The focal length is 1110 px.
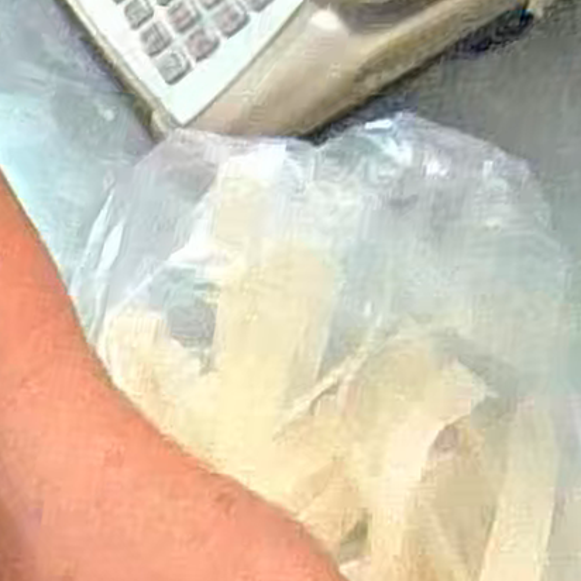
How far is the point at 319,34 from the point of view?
0.55 metres

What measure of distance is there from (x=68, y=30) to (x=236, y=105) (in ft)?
0.42

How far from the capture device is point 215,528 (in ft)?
0.76

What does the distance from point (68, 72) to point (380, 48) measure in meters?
0.19

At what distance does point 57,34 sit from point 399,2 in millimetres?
208

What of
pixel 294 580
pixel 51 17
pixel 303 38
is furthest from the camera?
pixel 51 17

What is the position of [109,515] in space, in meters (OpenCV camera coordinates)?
(-0.037, 0.045, 0.225)

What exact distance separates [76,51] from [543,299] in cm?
30.0

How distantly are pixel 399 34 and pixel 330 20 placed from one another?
3.5 cm

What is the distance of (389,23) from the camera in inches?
21.48

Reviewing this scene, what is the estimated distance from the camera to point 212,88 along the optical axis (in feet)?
1.85

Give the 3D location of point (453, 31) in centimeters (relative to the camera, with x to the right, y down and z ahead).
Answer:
(8.3, -13.3, 57.2)

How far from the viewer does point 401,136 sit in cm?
44.2

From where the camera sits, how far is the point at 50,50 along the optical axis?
0.63 metres

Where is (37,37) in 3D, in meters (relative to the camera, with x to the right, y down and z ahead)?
(-0.150, -0.150, 0.636)

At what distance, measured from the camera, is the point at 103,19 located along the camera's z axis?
599 mm

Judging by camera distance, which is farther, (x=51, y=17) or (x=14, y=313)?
(x=51, y=17)

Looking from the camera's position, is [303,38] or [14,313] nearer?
[14,313]

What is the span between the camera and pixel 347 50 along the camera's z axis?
55.1 cm

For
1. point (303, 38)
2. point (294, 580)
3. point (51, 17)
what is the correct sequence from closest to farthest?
point (294, 580), point (303, 38), point (51, 17)

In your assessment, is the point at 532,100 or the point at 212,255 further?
the point at 532,100

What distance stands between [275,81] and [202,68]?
3.9 centimetres

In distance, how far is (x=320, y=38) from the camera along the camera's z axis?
1.811 feet
